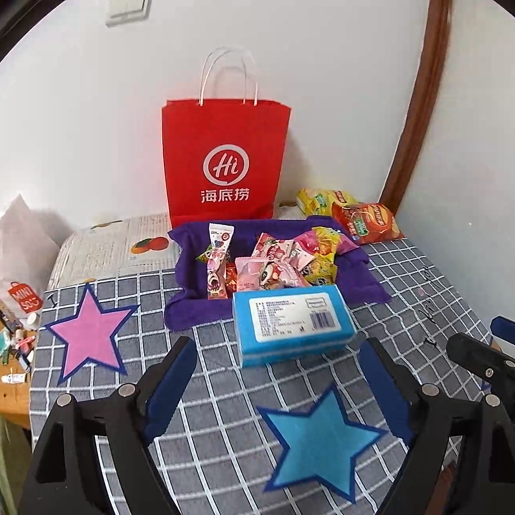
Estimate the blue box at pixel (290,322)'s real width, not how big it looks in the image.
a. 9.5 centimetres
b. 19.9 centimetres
a.
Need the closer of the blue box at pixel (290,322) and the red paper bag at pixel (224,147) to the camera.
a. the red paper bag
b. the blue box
b.
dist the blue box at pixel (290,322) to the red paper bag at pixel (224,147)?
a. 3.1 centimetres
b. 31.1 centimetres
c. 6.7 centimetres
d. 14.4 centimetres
b.
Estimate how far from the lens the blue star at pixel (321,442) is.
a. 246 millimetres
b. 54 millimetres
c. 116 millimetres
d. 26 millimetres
a.
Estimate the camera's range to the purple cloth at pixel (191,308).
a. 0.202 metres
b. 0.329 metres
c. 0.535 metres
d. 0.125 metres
b.
